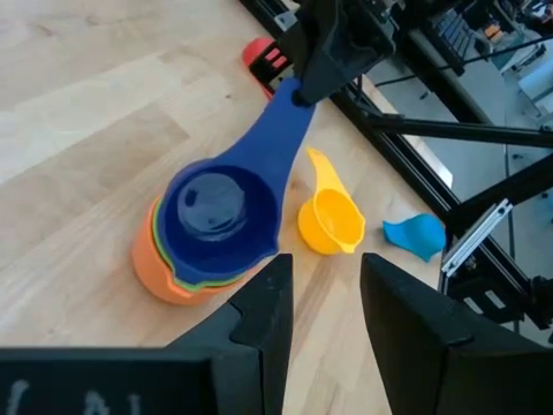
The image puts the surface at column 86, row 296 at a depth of 10.1 inches.
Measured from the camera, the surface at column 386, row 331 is 3.3 inches away.
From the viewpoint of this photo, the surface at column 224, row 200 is 9.9 inches away.
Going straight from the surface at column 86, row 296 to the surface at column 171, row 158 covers 5.8 inches.
